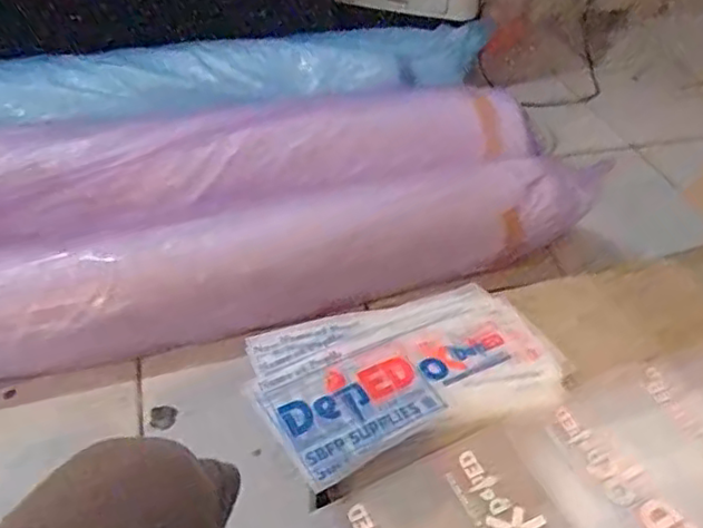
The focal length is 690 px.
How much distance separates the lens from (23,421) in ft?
3.377

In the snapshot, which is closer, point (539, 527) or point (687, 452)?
point (539, 527)

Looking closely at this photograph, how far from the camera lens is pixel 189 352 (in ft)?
3.739

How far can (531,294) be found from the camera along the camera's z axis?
742 millimetres

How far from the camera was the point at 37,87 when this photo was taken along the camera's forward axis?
1.265m

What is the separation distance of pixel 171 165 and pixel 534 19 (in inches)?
47.82

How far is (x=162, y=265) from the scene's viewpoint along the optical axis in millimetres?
1052

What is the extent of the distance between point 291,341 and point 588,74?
68.15 inches

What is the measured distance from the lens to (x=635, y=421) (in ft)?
2.056

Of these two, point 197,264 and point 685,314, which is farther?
point 197,264

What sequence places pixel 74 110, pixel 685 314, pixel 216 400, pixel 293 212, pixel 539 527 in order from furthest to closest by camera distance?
pixel 74 110 → pixel 293 212 → pixel 216 400 → pixel 685 314 → pixel 539 527

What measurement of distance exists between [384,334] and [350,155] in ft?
2.472

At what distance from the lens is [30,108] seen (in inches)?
50.33

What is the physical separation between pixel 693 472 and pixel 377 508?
0.272 m

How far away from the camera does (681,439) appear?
61.8 centimetres

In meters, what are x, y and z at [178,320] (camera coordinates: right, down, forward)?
(-0.265, 0.086, 1.065)

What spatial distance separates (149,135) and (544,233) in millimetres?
747

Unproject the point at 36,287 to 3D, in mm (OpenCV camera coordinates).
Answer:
(-459, 35, 1007)

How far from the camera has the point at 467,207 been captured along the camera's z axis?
3.961 feet

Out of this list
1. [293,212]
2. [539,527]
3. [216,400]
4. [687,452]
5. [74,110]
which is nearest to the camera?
[539,527]

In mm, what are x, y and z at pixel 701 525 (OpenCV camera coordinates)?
(270, 202, 545)

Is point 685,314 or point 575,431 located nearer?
point 575,431

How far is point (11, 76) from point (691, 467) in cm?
121.5
